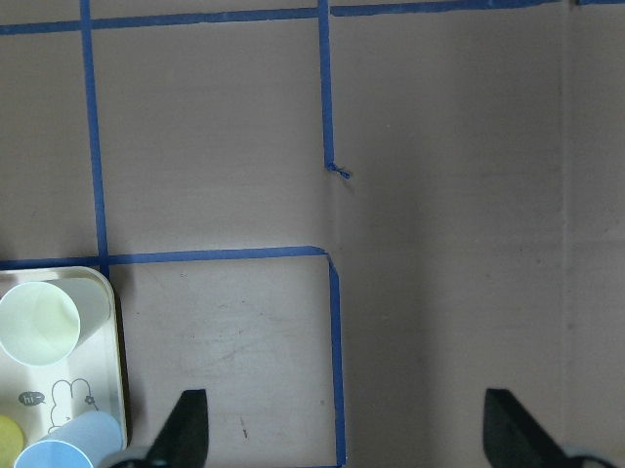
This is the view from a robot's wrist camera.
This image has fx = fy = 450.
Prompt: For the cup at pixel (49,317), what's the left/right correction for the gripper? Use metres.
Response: left 0.295

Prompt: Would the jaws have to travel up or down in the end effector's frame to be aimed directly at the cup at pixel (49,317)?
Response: down

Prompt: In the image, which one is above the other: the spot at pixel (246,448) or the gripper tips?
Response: the gripper tips

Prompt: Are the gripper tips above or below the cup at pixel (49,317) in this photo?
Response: below

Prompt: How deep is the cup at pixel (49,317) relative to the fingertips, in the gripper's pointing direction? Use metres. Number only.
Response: 0.309

